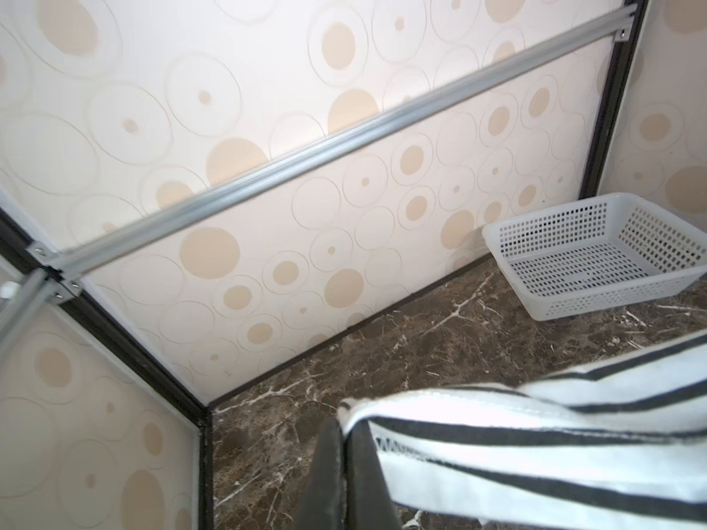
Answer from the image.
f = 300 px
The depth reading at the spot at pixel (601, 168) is 85 centimeters.
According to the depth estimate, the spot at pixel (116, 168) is 43 centimeters from the camera.
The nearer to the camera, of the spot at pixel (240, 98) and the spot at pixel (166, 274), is the spot at pixel (240, 98).
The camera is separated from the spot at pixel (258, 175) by 50 centimeters.
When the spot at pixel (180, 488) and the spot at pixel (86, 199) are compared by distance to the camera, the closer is the spot at pixel (86, 199).
